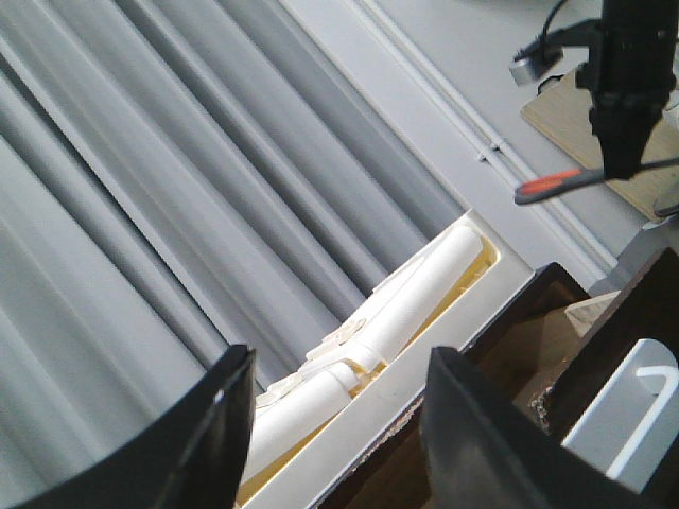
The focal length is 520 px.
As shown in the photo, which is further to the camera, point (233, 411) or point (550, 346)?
point (550, 346)

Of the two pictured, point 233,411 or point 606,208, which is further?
point 606,208

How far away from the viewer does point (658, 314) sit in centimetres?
29.6

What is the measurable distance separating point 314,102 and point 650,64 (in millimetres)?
758

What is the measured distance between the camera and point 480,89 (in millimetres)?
1200

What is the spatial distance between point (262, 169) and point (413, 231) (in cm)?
31.8

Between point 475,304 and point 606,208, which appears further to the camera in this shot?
point 606,208

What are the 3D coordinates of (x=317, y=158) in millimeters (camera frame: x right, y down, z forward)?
(-45, -151, 1054)

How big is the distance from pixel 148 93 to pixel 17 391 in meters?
0.553

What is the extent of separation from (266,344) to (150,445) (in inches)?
32.69

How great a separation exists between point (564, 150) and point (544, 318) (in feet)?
2.863

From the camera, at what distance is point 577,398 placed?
0.266 m

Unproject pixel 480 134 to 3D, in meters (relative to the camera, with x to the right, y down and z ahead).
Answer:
(0.306, -0.216, 1.145)

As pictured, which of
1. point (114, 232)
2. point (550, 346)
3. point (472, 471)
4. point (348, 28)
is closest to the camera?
point (472, 471)

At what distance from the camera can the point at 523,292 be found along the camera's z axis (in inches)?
15.65

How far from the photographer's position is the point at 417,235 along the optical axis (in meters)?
1.018

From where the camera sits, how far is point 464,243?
1.334 feet

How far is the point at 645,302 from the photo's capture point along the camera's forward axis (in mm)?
296

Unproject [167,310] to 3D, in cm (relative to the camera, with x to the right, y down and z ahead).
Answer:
(-27.9, 12.4, 84.5)

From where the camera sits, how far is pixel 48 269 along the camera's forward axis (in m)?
0.836

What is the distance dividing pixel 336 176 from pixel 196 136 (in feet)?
0.913

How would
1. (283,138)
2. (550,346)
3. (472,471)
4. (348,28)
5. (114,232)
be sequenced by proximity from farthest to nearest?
(348,28), (283,138), (114,232), (550,346), (472,471)

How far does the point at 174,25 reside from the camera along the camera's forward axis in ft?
3.543
